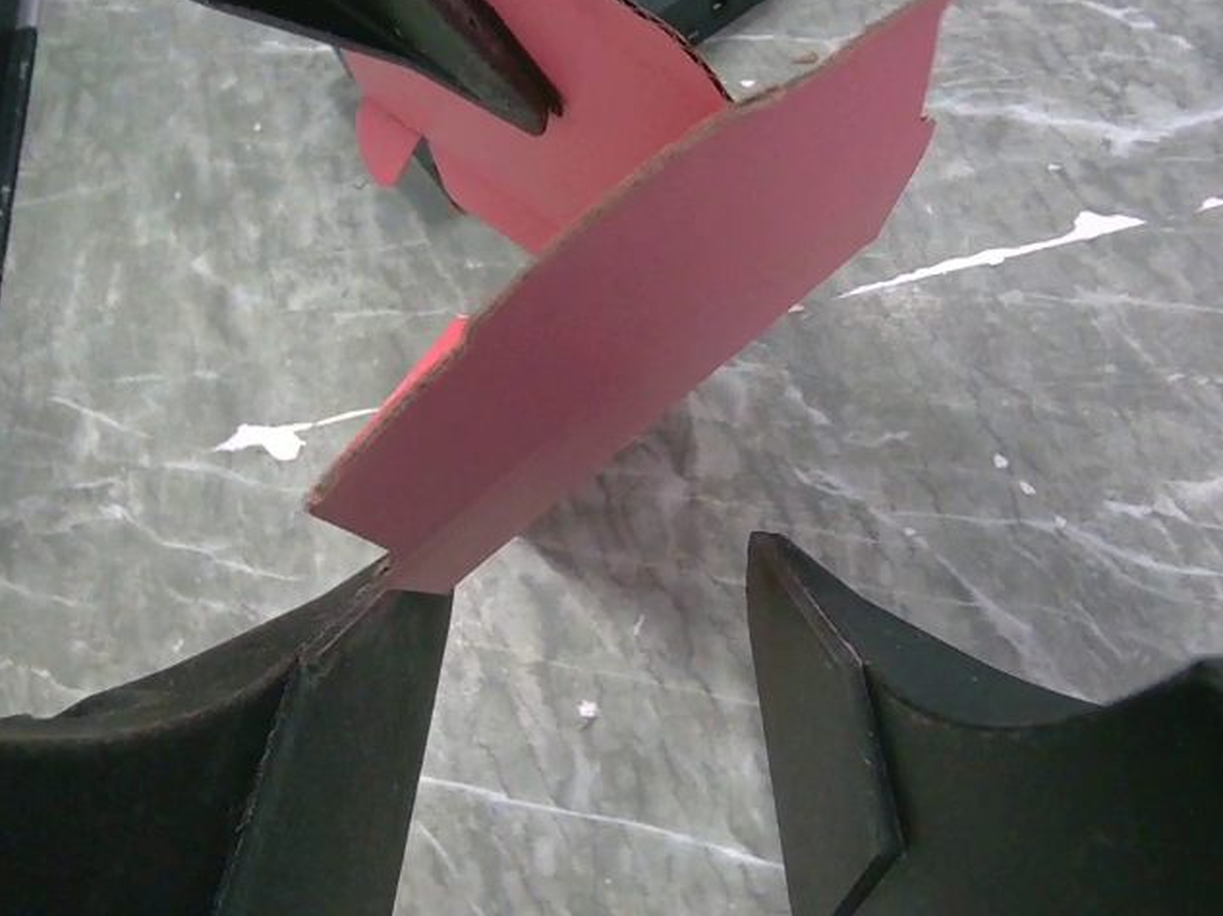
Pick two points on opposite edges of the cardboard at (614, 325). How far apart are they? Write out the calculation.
Actual size: about 7.9 cm
Opposite edges: (366, 536), (933, 55)
Apparent size = sqrt((933 - 366)^2 + (536 - 55)^2) = 744 px
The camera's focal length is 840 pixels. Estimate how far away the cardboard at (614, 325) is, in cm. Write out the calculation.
Distance = focal length * actual size / apparent size = 840 * 7.9 / 744 = 8.9 cm
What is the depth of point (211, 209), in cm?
34.7
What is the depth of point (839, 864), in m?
0.085
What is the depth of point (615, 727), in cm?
24.5
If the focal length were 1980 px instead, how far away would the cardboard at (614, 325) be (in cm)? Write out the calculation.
Distance = focal length * actual size / apparent size = 1980 * 7.9 / 744 = 21.0 cm
